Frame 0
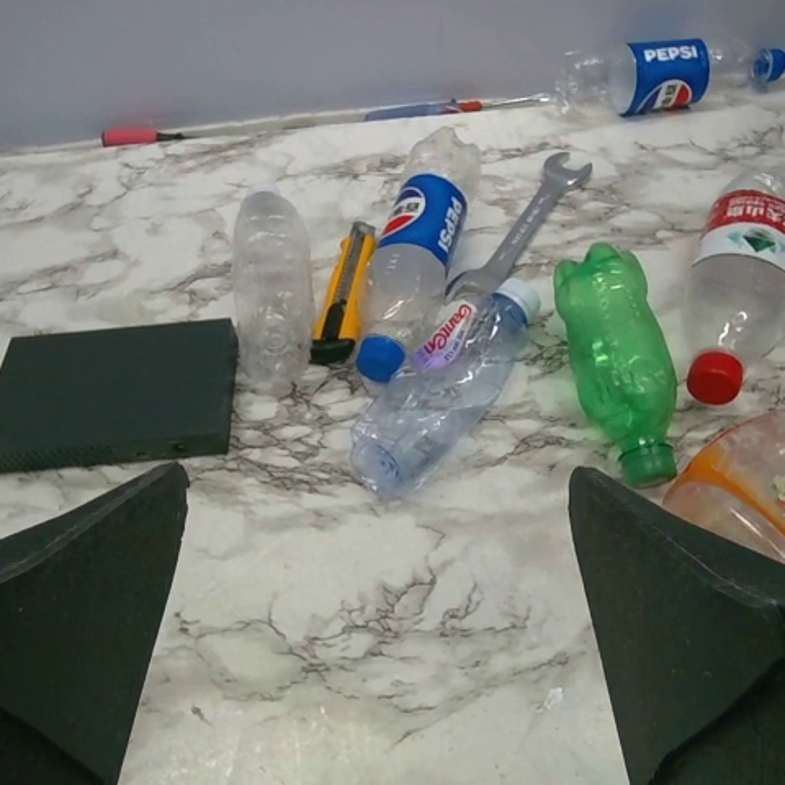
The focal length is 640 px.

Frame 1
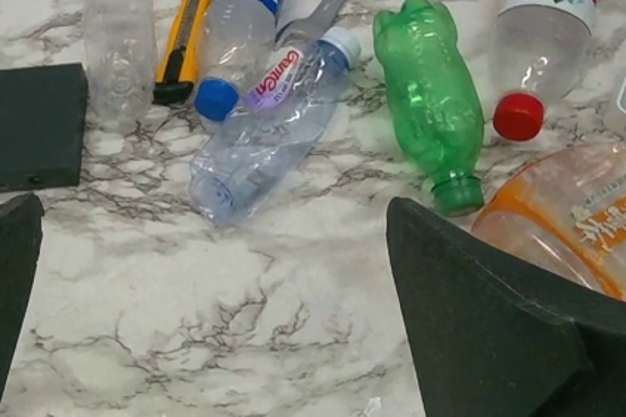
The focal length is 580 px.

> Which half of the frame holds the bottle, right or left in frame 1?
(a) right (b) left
a
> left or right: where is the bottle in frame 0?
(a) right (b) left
a
